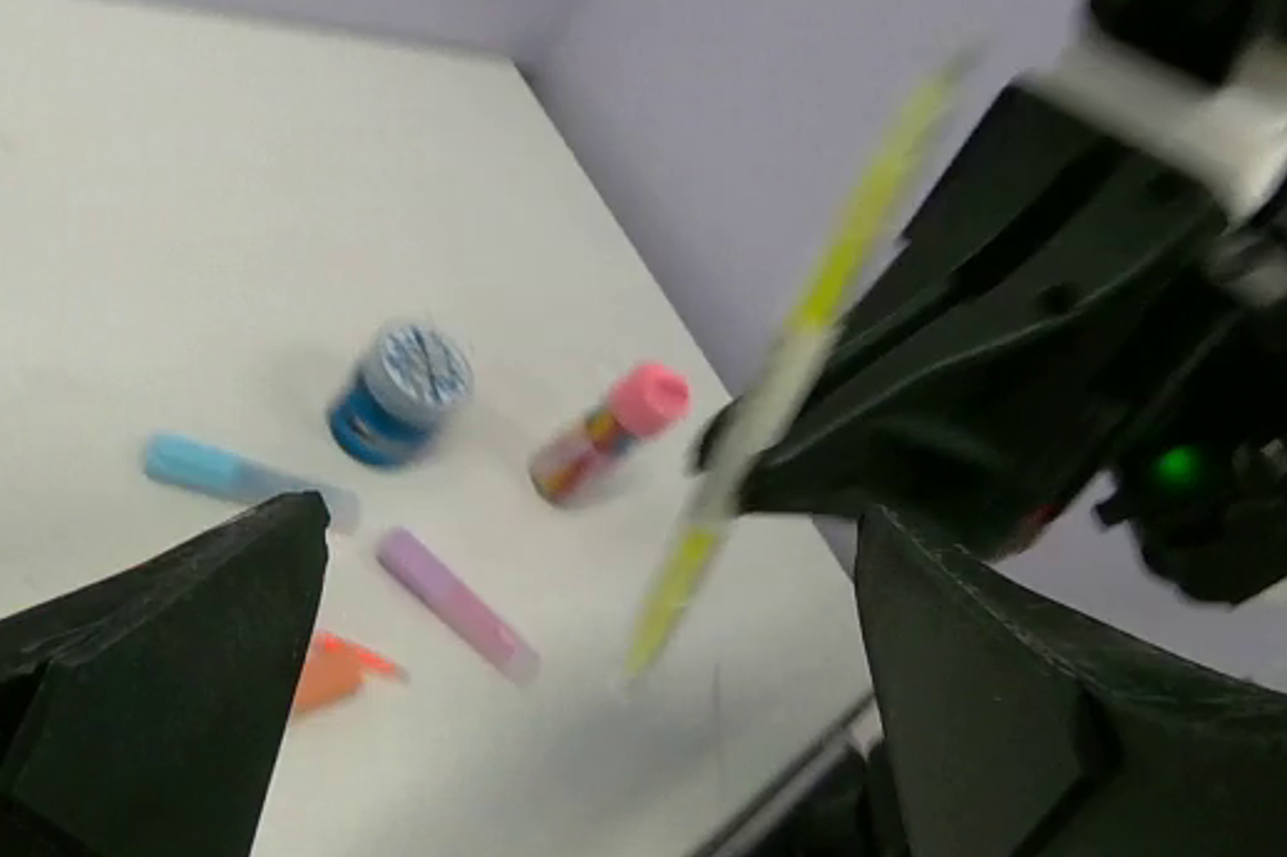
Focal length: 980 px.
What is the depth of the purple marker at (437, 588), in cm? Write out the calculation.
True size ≈ 12.4 cm
Endpoints: (383, 537), (533, 679)
Size in the image = √((533 - 383)² + (679 - 537)²) = 207 px
Distance from the camera = focal length × true size / size in the image = 980 × 12.4 / 207 = 58.7 cm
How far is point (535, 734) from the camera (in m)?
0.567
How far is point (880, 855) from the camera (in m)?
0.589
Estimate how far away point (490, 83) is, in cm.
95.8
